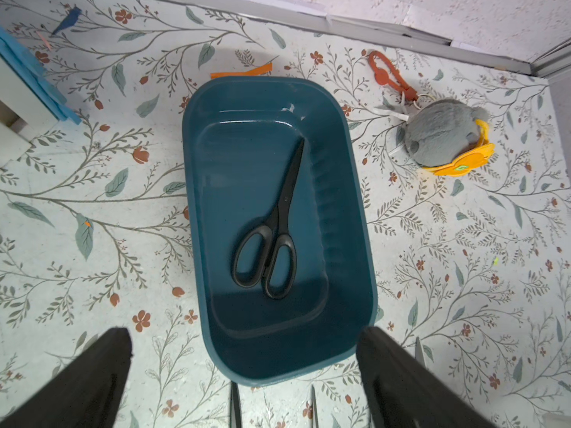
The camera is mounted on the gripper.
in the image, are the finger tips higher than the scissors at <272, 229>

no

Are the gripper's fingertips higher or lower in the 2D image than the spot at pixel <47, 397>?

higher

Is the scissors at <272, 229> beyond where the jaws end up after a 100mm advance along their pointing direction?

yes

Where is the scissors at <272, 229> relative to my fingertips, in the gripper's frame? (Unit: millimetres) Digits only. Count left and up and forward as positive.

[-23, -75, 179]

